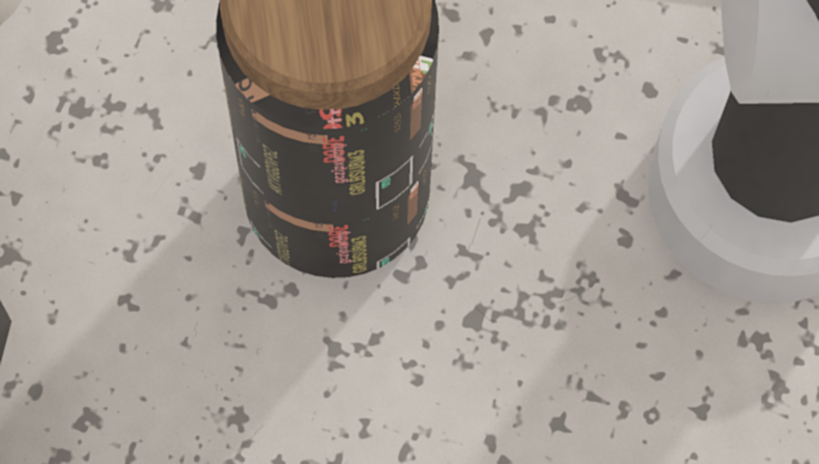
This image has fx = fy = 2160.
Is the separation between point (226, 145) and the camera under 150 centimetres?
yes

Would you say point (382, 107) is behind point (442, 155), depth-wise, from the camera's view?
no

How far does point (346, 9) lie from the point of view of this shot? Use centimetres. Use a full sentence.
From the viewpoint of this photo, point (346, 9) is 56.9 centimetres away.

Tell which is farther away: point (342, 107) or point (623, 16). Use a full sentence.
Looking at point (342, 107) and point (623, 16), the one further back is point (623, 16).

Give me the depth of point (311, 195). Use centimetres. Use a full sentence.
Looking through the camera, point (311, 195) is about 62.8 centimetres away.

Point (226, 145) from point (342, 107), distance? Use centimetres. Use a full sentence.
The segment joining point (226, 145) and point (342, 107) has a length of 15.2 centimetres.

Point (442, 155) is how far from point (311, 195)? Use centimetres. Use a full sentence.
The segment joining point (311, 195) and point (442, 155) has a length of 9.9 centimetres.

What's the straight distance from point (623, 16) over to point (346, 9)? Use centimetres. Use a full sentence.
Point (623, 16) and point (346, 9) sit about 19.0 centimetres from each other.

